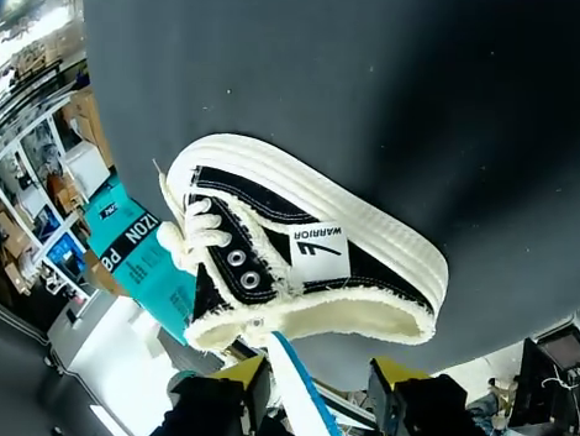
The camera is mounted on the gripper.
Operator: Range to the fleece-lined white shoe?
Robot: approximately 14.8 centimetres
Operator: How far do you reckon the sole at pixel (249,158) is from the fleece-lined white shoe at pixel (288,255)?
Robot: approximately 7.6 centimetres
Operator: I'm wondering whether the fleece-lined white shoe is less wide than 30 centimetres.
Robot: yes
Operator: What width must the gripper clear to close on the white label at pixel (317,245)?
Robot: approximately 3.2 centimetres
